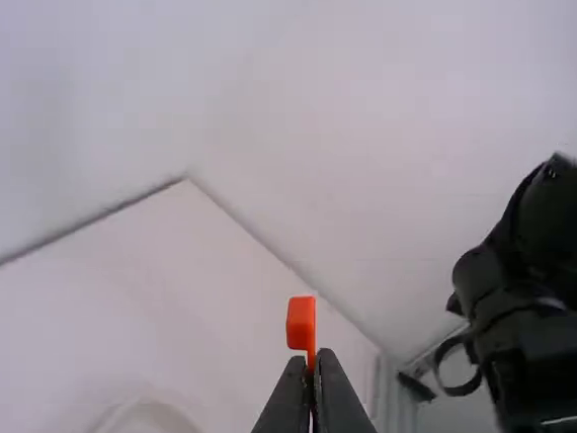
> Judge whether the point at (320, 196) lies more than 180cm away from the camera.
No.
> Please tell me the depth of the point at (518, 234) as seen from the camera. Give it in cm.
23.8
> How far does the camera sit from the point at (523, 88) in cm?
77.3
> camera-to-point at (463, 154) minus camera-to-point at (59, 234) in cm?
18.1
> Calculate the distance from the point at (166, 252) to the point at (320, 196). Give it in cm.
38.5
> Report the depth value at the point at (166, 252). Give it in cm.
79.3
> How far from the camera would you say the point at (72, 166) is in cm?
56.6
